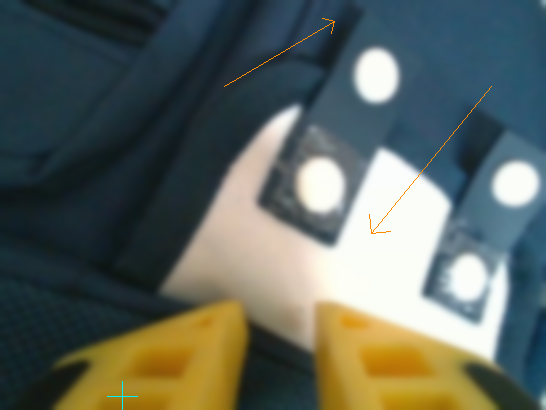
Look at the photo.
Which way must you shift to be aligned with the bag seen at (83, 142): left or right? The answer is left.
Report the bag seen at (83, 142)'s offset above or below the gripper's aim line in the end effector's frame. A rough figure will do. You need 4 cm up.
